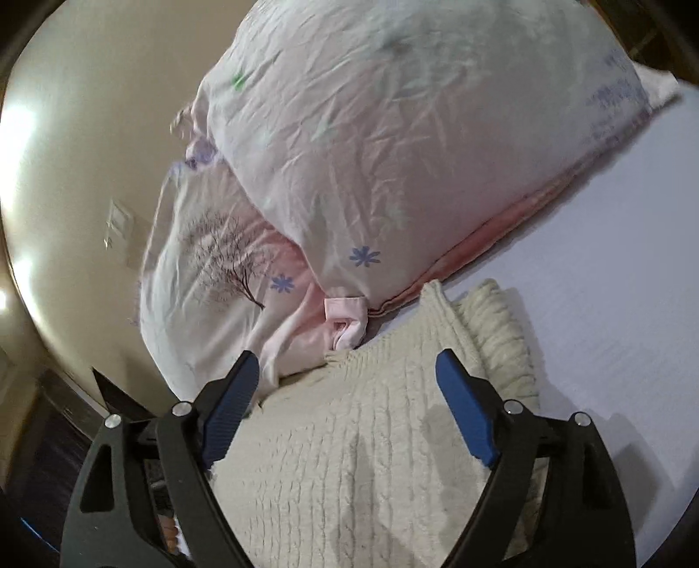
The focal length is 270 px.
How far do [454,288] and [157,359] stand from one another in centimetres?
57.2

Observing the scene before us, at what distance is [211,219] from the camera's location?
297mm

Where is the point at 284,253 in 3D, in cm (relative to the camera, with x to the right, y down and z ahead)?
(-7.6, -3.8, 29.7)

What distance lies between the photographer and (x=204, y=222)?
0.986 feet

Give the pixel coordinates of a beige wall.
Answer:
[88, 131]

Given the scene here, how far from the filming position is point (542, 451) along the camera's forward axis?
57 mm

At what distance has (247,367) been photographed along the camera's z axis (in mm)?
101

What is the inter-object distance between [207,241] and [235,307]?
93mm

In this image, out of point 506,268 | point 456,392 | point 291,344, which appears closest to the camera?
point 456,392

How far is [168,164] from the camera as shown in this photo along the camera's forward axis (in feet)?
1.266

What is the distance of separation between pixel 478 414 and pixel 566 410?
0.055 metres

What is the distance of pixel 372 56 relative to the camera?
0.125 meters

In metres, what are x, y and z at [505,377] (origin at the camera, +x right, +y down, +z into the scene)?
(0.078, 0.046, 0.114)

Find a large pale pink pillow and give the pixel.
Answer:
(393, 144)

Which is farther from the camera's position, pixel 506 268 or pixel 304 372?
pixel 304 372

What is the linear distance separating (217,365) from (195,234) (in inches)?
7.22

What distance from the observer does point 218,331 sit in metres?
0.319

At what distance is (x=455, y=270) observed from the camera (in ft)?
0.720

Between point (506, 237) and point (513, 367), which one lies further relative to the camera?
point (506, 237)
